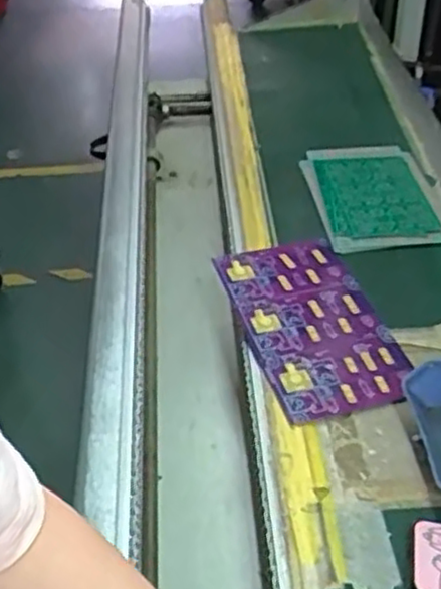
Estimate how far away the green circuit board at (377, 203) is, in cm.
93.6
